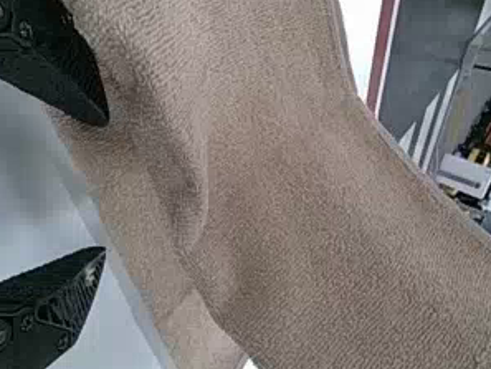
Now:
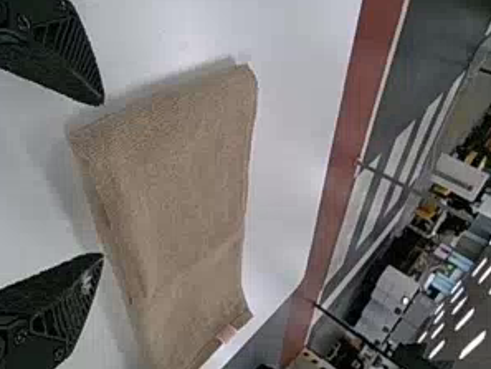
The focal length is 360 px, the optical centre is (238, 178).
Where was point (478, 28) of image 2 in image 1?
[466, 25]
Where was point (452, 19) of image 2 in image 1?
[441, 18]
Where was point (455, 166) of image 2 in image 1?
[459, 165]
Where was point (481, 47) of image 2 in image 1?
[472, 44]
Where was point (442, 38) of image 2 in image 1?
[433, 38]
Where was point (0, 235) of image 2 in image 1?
out of view
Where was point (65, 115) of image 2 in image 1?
hidden
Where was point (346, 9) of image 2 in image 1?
out of view
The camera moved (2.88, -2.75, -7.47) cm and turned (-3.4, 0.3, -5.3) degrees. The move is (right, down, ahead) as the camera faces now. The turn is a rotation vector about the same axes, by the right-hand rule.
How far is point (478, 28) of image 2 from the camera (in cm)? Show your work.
Match in image 1: (466, 25)
Lens distortion: small
Corrected for the turn = (466, 25) rotated by (3.4, -0.3, 5.3) degrees = (484, 22)
Disparity in x = 484 − 478 = 6 px, too small to triangulate
Estimated depth ≈ 478.8 cm
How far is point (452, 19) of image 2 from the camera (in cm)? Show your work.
Match in image 1: (441, 18)
Lens distortion: small
Corrected for the turn = (441, 18) rotated by (3.4, -0.3, 5.3) degrees = (459, 12)
Disparity in x = 459 − 452 = 7 px, too small to triangulate
Estimated depth ≈ 370.3 cm
